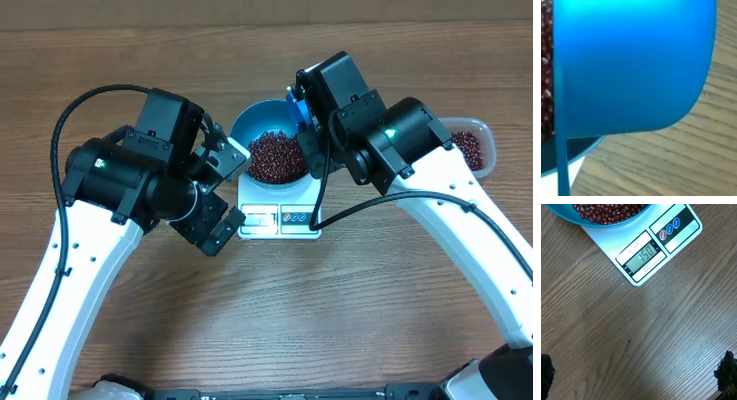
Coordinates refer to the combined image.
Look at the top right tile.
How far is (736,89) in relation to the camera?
0.36m

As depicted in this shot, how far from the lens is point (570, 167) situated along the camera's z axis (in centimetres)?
30.6

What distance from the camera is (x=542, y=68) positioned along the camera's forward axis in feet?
0.88

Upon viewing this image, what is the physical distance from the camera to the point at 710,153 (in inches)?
13.77

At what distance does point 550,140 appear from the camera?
263mm

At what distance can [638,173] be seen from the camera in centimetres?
33.5

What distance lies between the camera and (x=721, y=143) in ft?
1.16

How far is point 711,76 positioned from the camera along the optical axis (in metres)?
0.36

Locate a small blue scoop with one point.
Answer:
(631, 11)
